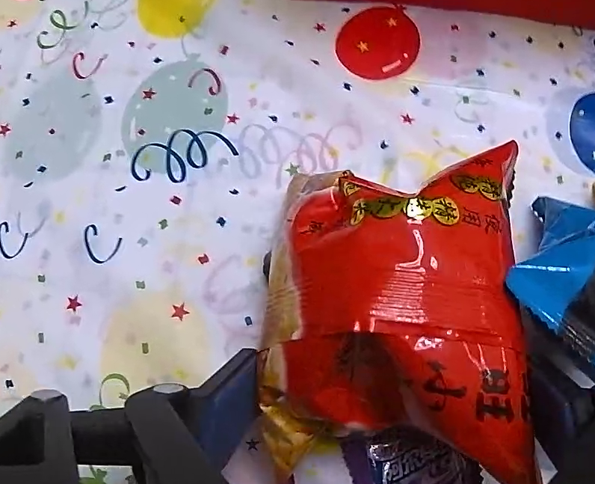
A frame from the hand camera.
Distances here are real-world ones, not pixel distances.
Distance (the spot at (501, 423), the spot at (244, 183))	12.9 cm
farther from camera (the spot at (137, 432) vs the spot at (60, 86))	the spot at (60, 86)
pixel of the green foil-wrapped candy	green foil-wrapped candy not found
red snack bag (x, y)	(404, 304)
